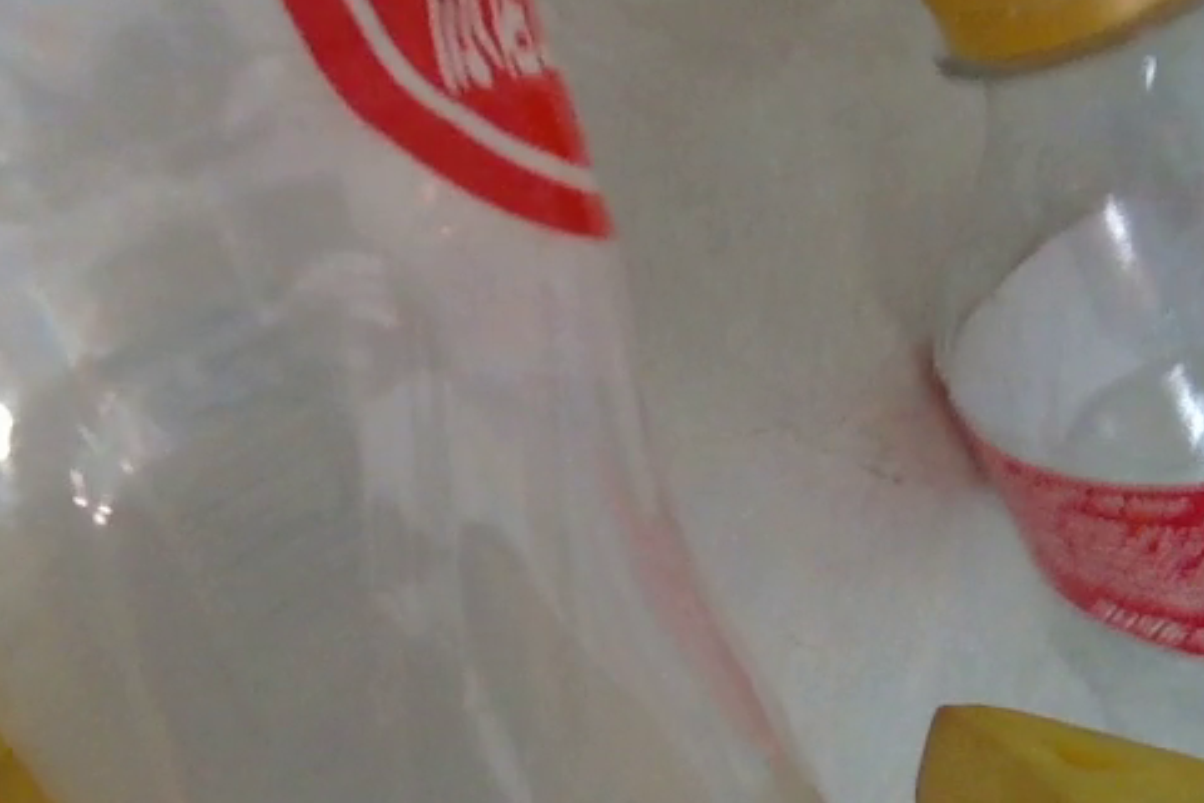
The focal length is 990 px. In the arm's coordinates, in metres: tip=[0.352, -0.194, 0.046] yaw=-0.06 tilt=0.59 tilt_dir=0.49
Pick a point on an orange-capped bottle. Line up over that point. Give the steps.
Orange-capped bottle: pixel (1142, 287)
Spot straight below the gripper: (398, 664)
Error right in the picture ≈ 0.069 m
Error up in the picture ≈ 0.043 m
Picture right, in the arm's axes = (cos(yaw), sin(yaw)) = (cos(-0.06), sin(-0.06)) = (0.998, -0.060)
Picture up, in the arm's axes = (-sin(yaw), cos(yaw)) = (0.060, 0.998)
Move = error right × picture right + error up × picture up = 0.069 × (0.998, -0.060) + 0.043 × (0.060, 0.998) = (0.071, 0.039) m
Goal = tip + move = (0.352, -0.194) + (0.071, 0.039) = (0.423, -0.155) m
Distance to move = √(0.071² + 0.039²) = 0.081 m
Lined up already (within 0.02 m)? 0.081 ≥ 0.02, so no
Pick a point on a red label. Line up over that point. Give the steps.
Red label: pixel (372, 31)
Spot straight below the gripper: (398, 664)
Error right in the picture ≈ -0.002 m
Error up in the picture ≈ 0.070 m
Picture right, in the arm's axes = (cos(yaw), sin(yaw)) = (cos(-0.06), sin(-0.06)) = (0.998, -0.060)
Picture up, in the arm's axes = (-sin(yaw), cos(yaw)) = (0.060, 0.998)
Move = error right × picture right + error up × picture up = -0.002 × (0.998, -0.060) + 0.070 × (0.060, 0.998) = (0.002, 0.070) m
Goal = tip + move = (0.352, -0.194) + (0.002, 0.070) = (0.354, -0.124) m
Distance to move = √(0.002² + 0.070²) = 0.070 m
Lined up already (within 0.02 m)? 0.070 ≥ 0.02, so no
